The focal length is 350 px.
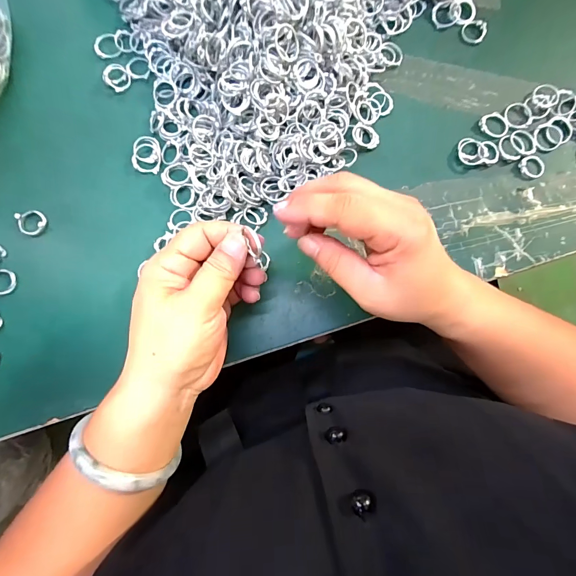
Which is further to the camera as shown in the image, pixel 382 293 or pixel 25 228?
pixel 25 228

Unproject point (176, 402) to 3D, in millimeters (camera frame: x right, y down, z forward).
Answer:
(-66, 69, 208)

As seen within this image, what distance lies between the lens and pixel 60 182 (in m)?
0.316

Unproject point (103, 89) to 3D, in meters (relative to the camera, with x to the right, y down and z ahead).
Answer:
(-0.162, -0.175, 0.320)

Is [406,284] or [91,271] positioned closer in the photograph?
[406,284]

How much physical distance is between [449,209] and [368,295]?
0.473 ft

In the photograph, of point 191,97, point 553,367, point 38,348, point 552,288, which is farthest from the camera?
point 552,288

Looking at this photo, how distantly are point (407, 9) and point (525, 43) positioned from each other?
0.115m

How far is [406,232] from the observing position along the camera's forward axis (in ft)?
0.597

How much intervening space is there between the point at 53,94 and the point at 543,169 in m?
0.438

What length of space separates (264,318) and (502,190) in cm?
23.2

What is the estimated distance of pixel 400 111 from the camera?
1.010ft

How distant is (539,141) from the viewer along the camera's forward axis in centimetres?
29.8

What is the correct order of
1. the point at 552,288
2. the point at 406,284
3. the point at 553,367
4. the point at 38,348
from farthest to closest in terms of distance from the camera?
the point at 552,288 > the point at 38,348 > the point at 553,367 > the point at 406,284

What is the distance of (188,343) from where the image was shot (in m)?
0.191

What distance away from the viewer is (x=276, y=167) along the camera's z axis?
11.71 inches

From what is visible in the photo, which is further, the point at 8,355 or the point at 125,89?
the point at 125,89

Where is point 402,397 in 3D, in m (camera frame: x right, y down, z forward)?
(0.077, 0.074, 0.227)

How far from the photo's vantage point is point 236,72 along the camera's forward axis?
0.940ft

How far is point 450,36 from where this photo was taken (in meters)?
0.319

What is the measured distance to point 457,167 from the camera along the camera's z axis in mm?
299

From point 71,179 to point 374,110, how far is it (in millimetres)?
272

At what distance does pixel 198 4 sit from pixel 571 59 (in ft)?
1.097
